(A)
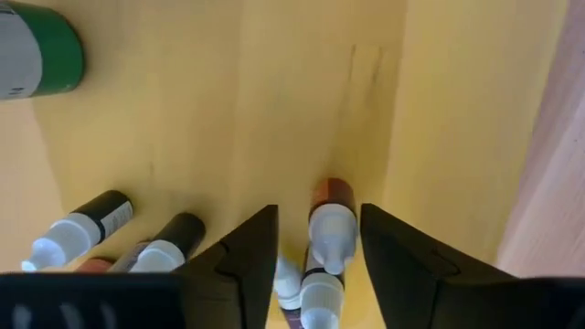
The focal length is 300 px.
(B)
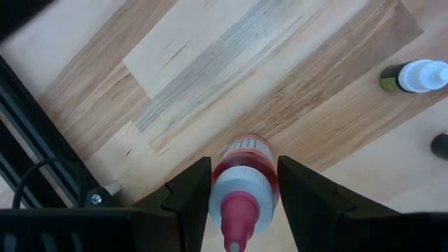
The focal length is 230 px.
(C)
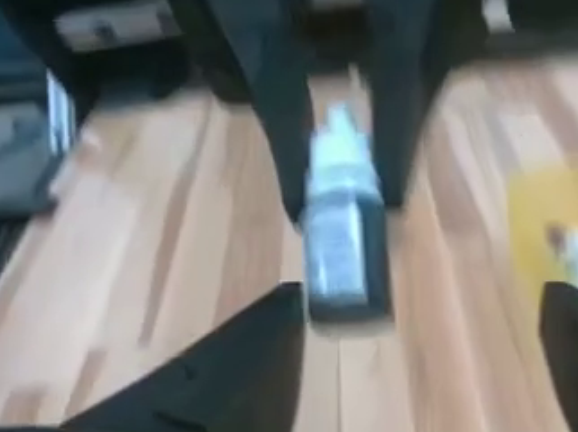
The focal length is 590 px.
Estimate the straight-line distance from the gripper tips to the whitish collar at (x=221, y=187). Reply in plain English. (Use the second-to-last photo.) I estimate 2.0 cm.
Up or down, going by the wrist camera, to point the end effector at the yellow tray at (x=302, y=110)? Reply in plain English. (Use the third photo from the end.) Nudge it up.
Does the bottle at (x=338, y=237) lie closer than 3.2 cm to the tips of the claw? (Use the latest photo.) Yes
